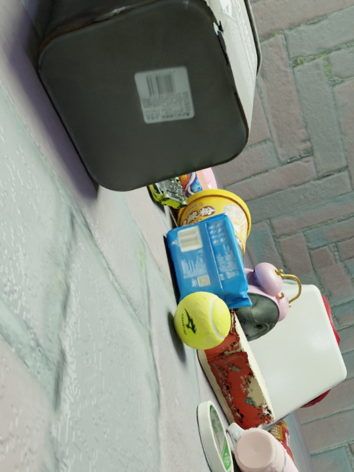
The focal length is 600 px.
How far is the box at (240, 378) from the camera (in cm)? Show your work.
Edge pixels: (231, 316), (274, 420)
Real size ≈ 15.7 cm
Apparent size = √((274 − 231)² + (420 − 316)²) = 113 px
Depth = focal length × real size / apparent size = 600 × 15.7 / 113 = 83.4 cm
